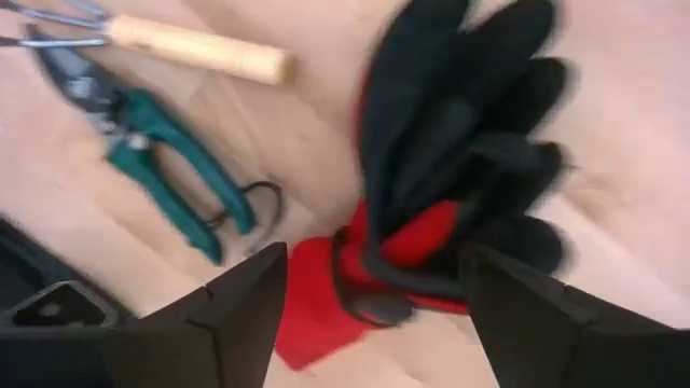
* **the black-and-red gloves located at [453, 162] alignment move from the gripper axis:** right 0.032 m, up 0.020 m
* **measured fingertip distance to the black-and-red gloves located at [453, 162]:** 0.052 m
